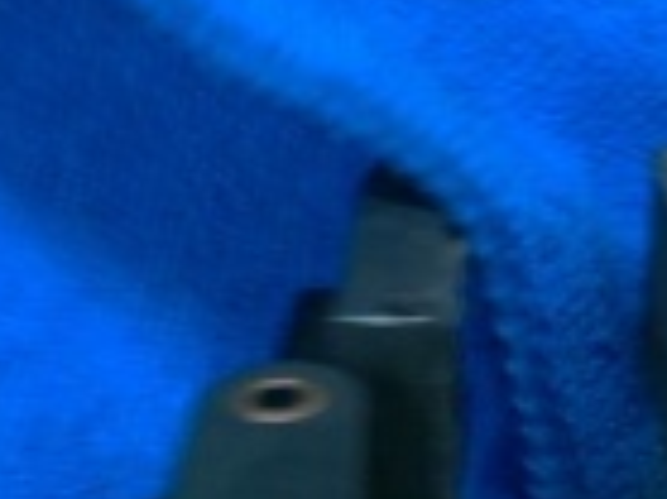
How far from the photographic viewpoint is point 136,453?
12.8cm

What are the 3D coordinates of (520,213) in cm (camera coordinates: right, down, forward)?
(1.6, -0.3, 8.9)

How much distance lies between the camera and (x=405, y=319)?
0.075 m

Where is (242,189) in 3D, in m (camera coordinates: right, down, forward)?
(-0.011, -0.008, 0.139)

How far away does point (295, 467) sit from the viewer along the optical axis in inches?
2.52

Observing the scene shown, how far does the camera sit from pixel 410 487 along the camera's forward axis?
0.246 feet

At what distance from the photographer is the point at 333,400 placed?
0.070 metres

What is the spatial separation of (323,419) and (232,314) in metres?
0.069

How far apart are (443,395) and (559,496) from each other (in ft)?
0.070

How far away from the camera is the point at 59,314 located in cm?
14.7

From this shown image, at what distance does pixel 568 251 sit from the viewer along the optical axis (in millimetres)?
91

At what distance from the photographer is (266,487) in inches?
2.47

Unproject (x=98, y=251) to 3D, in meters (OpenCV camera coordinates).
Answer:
(-0.032, 0.000, 0.151)

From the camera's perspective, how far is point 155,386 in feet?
0.442

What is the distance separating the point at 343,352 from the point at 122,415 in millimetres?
65

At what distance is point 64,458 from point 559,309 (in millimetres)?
67

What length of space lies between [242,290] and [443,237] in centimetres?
5.4
